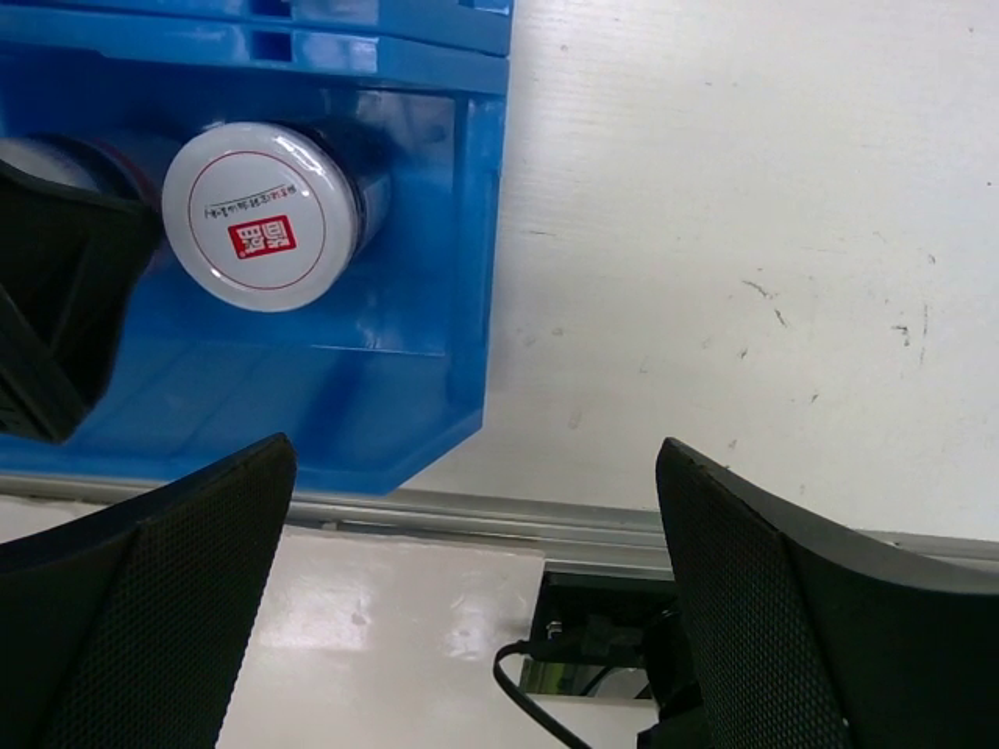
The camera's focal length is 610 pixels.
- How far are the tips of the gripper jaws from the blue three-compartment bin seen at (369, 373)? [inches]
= 6.3
